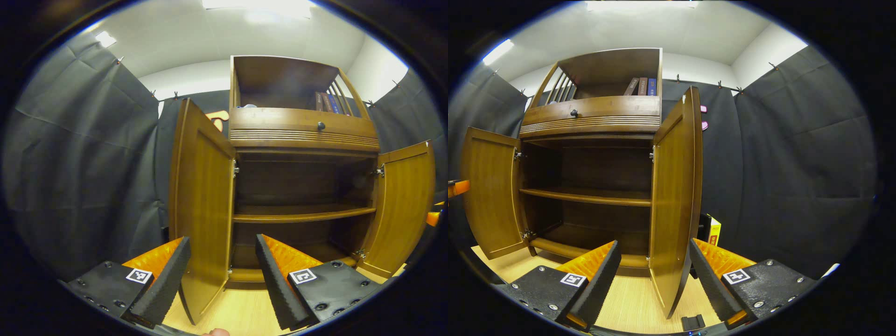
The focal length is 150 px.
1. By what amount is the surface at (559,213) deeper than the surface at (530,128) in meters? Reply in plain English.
The gap is 0.295 m.
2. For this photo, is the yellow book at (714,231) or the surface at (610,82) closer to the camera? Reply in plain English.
The yellow book at (714,231), by the look of it.
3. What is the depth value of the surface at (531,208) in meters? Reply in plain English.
Close to 0.425 m.
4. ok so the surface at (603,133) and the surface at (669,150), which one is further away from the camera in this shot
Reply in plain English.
My answer is the surface at (603,133).
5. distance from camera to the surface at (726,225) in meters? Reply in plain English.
Looks like 0.987 m.
